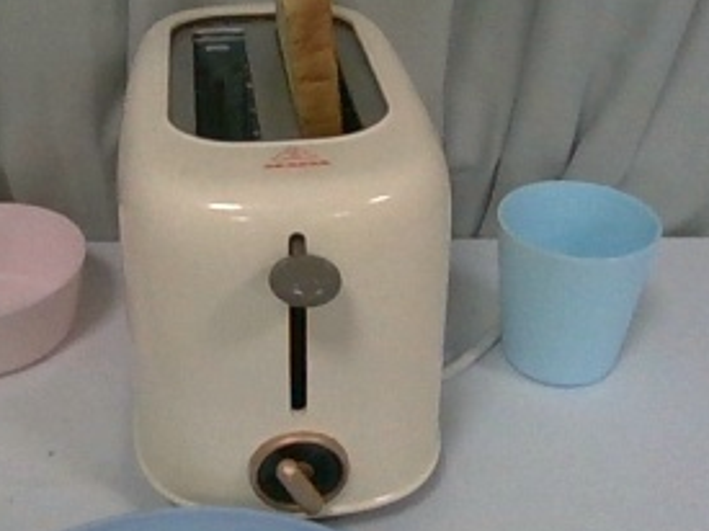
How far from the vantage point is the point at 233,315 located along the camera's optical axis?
0.370m

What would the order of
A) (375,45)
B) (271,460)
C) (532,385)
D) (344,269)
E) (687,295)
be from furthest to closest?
(687,295) > (532,385) > (375,45) > (271,460) > (344,269)

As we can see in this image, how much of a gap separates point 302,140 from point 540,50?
214 millimetres

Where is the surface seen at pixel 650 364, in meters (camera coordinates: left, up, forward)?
(-0.150, -0.051, 0.549)

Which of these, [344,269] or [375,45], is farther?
[375,45]

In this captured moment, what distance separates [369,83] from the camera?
0.442 m

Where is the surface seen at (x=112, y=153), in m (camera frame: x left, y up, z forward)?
(0.140, 0.065, 0.581)

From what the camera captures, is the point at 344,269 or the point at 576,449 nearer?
the point at 344,269

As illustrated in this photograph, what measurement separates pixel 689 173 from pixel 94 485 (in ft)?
1.270

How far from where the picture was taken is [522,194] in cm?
52.7

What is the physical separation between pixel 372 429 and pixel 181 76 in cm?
17.7

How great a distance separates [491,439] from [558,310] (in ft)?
0.224

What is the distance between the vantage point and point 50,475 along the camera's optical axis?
1.498 ft

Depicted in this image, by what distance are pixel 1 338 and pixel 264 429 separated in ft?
0.563

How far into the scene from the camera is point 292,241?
0.356 m

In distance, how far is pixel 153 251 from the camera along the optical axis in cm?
36.9

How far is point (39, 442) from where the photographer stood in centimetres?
47.4

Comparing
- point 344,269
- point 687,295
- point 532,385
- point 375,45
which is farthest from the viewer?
point 687,295

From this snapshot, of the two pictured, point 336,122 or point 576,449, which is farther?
point 576,449

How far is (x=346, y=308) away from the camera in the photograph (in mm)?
373

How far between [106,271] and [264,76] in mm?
189

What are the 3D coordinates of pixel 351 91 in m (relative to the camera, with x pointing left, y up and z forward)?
(0.002, 0.075, 0.444)

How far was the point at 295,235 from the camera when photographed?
35.6cm
